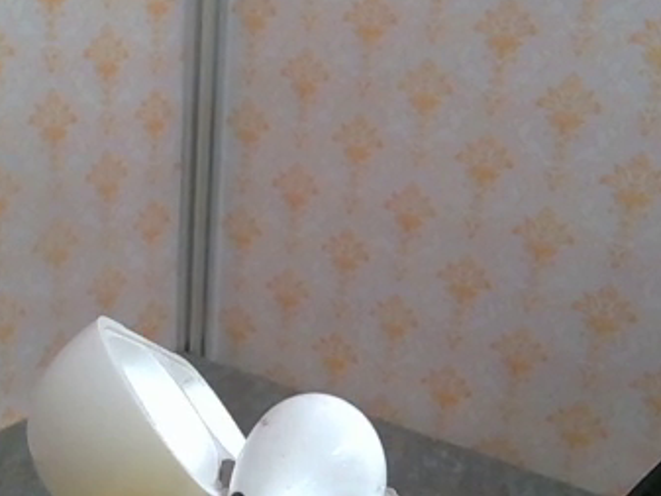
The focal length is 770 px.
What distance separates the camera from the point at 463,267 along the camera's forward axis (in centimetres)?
80.7

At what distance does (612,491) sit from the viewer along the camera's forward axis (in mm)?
764

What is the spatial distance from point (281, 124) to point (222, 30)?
125mm

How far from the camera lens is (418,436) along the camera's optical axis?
79.1 centimetres

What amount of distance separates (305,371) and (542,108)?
1.331 ft

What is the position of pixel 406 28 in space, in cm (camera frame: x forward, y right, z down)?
(79.5, 7.5, -21.6)

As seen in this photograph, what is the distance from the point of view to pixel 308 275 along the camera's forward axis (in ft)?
2.959

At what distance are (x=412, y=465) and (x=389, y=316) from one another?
18.4 centimetres

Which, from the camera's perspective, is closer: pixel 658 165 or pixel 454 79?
pixel 658 165

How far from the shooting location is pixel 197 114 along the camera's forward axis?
35.74 inches

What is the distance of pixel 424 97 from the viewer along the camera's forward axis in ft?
2.616

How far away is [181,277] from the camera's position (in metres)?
0.959

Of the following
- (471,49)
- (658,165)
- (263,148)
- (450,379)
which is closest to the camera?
(658,165)

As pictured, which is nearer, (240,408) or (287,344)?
(240,408)

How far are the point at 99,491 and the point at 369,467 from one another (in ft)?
0.081

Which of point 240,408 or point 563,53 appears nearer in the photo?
point 563,53

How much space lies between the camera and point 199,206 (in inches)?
36.78

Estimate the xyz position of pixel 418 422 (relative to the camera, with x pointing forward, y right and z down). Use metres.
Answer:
(0.863, 0.100, 0.198)

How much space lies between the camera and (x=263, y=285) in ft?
3.073

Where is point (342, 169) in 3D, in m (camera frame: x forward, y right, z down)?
(0.857, 0.012, -0.084)

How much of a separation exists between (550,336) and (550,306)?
0.099 feet

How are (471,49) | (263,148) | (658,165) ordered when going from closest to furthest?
(658,165) → (471,49) → (263,148)

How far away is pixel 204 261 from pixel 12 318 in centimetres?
26.3
